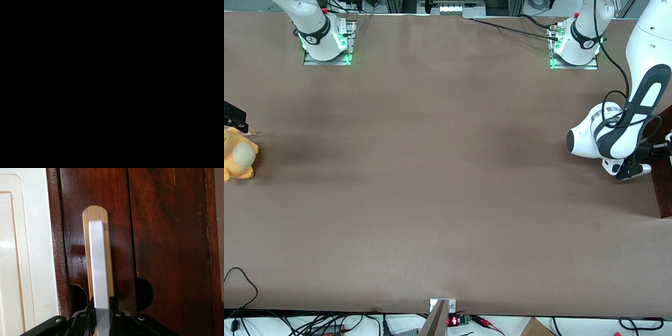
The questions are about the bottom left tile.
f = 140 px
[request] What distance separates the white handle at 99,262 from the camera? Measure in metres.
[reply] The white handle at 99,262 appears at a camera distance of 0.13 metres.
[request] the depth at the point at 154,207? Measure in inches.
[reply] The camera sees the point at 154,207 at a depth of 7 inches.
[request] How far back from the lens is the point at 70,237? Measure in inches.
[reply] Along the camera's viewing axis, the point at 70,237 is 6 inches out.
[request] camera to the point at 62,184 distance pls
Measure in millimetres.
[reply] Looking through the camera, the point at 62,184 is about 158 millimetres away.
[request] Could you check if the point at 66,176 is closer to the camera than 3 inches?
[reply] Nope.
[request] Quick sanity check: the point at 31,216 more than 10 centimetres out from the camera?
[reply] Yep.
